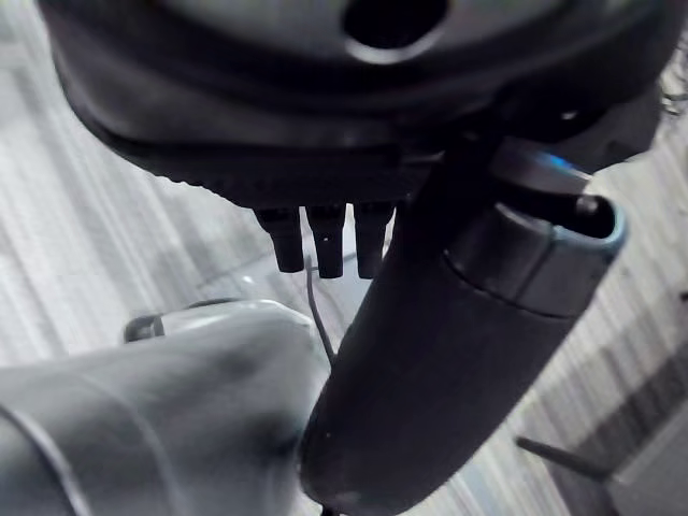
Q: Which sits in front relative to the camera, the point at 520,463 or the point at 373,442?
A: point at 373,442
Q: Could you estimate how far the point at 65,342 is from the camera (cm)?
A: 54.6
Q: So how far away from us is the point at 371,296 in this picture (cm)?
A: 7.4
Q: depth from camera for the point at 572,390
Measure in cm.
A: 85.8
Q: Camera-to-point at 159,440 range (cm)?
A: 10.6
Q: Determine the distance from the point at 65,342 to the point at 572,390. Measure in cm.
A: 112.7
